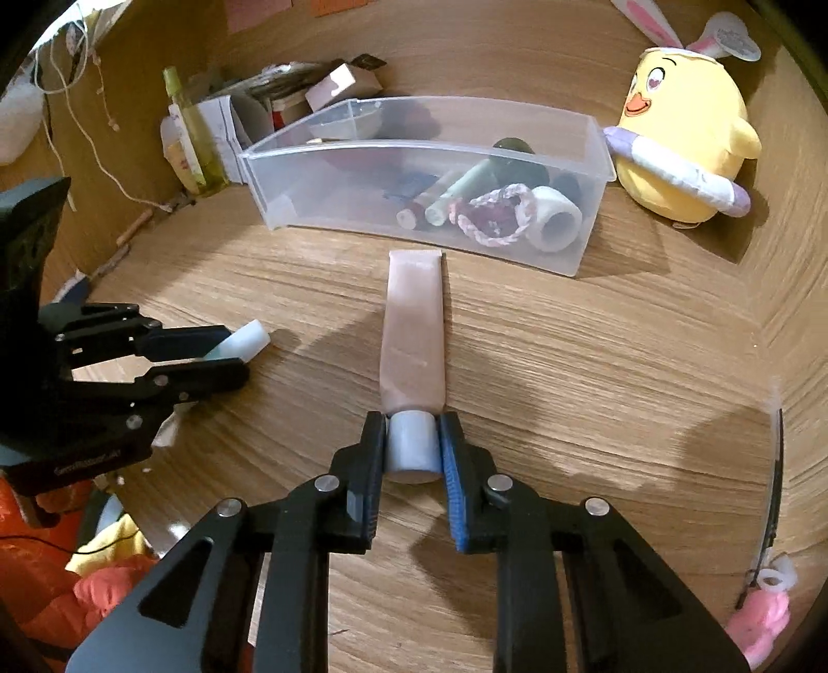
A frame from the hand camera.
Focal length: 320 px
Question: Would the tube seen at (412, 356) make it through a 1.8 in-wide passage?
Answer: yes

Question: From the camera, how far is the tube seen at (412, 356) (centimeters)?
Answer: 14.2 cm

